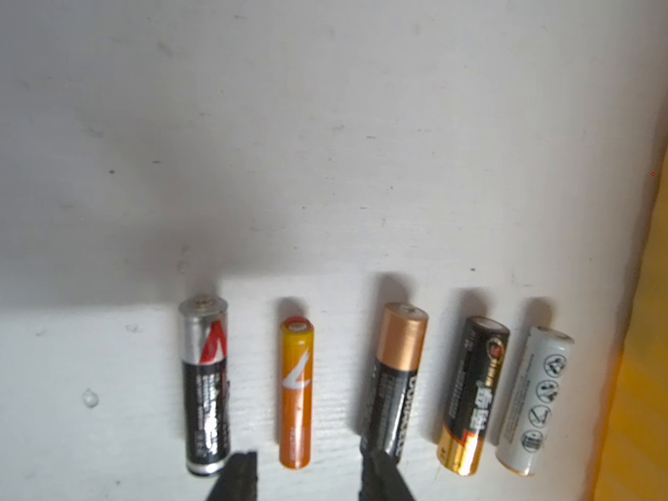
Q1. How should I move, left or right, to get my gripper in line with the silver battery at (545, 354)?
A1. Right

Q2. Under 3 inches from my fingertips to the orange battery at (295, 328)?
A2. Yes

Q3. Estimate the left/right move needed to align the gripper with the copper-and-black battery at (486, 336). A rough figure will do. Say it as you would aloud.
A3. Right two inches

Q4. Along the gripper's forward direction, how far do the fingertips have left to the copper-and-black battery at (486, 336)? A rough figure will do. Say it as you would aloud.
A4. Two inches

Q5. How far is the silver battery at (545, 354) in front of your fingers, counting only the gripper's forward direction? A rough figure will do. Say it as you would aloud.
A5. Two inches

